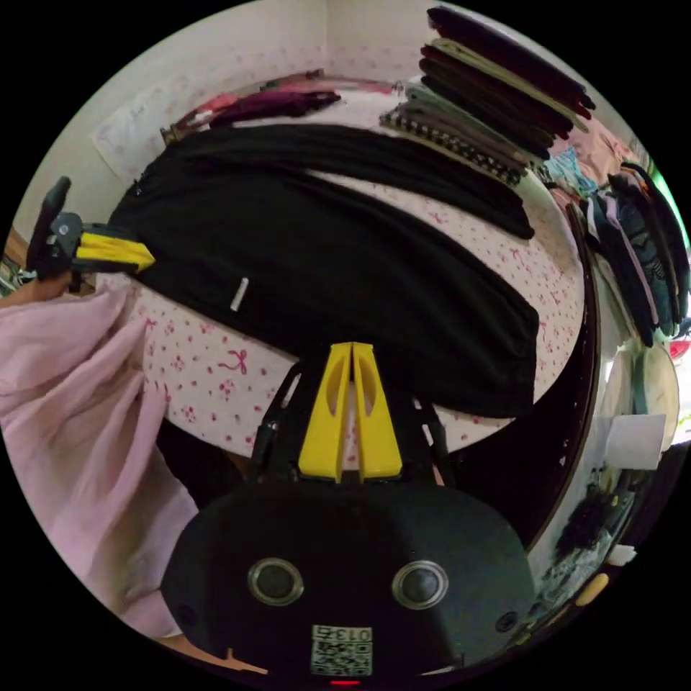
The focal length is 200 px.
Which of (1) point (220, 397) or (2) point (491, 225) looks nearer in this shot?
(1) point (220, 397)

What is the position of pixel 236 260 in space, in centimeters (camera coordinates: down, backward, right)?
(-11.3, -21.6, -13.8)

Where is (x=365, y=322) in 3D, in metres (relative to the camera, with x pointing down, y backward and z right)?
(-0.029, -0.204, 0.018)

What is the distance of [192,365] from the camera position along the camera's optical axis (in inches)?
7.75

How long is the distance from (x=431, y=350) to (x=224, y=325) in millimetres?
231

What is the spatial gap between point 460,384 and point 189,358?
311 millimetres

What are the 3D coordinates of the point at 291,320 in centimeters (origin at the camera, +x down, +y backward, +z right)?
(-3.2, -20.6, -5.8)

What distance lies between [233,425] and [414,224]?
319mm

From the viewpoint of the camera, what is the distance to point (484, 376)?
0.639ft

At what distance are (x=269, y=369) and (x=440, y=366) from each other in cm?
17.8

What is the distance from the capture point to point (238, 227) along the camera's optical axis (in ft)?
0.750

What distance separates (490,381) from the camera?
19.4cm

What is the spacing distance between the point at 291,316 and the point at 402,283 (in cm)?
12.6

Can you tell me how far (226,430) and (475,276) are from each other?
1.110ft

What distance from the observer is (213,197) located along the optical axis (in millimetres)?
246

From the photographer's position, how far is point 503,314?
0.202 meters

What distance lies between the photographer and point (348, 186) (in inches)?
10.16

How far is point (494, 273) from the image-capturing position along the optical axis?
0.682 feet

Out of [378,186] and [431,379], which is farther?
[378,186]

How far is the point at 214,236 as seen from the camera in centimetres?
22.7
